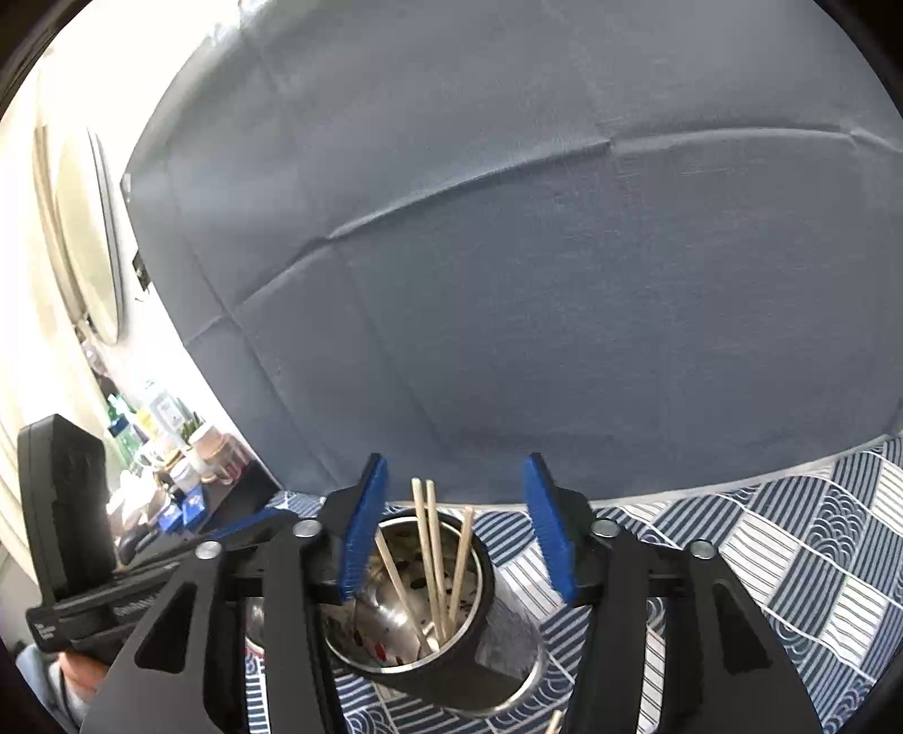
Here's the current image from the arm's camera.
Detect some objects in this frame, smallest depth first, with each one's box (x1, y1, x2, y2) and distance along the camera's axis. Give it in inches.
- wooden chopstick: [411, 478, 445, 648]; 6.8 in
- blue small box: [157, 503, 183, 533]; 17.2 in
- blue small box: [182, 486, 207, 529]; 17.7 in
- clear plastic bottle: [142, 380, 192, 445]; 20.3 in

